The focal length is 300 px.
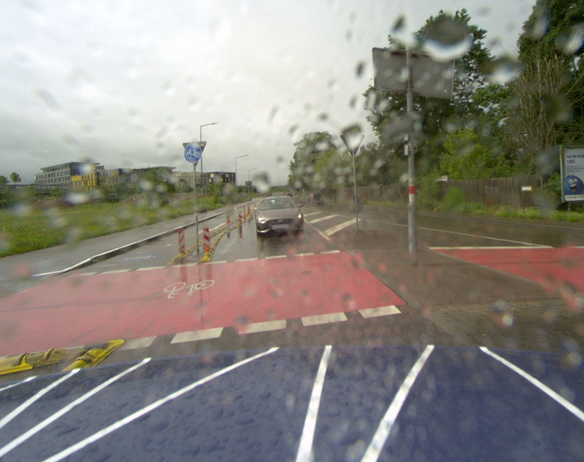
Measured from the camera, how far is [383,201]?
1174 inches

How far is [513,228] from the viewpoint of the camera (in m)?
11.8

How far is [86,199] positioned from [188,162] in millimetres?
65373

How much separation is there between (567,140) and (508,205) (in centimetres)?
428

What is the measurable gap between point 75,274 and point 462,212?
59.8 feet

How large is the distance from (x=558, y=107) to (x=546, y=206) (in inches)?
202

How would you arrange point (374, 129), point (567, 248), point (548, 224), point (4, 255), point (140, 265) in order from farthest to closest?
point (374, 129) → point (567, 248) → point (548, 224) → point (4, 255) → point (140, 265)

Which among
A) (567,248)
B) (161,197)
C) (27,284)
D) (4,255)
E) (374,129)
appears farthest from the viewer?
(161,197)

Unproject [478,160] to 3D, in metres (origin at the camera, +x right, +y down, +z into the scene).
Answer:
(12.54, -4.62, 18.39)

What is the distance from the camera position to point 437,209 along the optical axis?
20.2 m

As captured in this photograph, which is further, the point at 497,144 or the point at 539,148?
the point at 497,144

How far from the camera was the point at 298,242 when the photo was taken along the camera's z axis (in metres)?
10.2

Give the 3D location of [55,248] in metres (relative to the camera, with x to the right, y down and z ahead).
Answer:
(-7.90, 0.49, 11.55)

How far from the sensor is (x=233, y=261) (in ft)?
26.6

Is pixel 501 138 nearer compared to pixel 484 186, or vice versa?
pixel 484 186

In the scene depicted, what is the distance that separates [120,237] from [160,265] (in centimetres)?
679

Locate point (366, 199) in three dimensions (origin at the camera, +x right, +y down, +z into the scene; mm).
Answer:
(8800, -3676, 33959)

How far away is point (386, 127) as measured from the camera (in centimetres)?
3146

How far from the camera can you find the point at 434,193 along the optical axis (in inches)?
801

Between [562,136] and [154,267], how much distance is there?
682 inches

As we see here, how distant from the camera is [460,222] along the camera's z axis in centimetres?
1484

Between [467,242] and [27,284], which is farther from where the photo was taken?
[467,242]

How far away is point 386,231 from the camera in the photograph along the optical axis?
38.5 feet
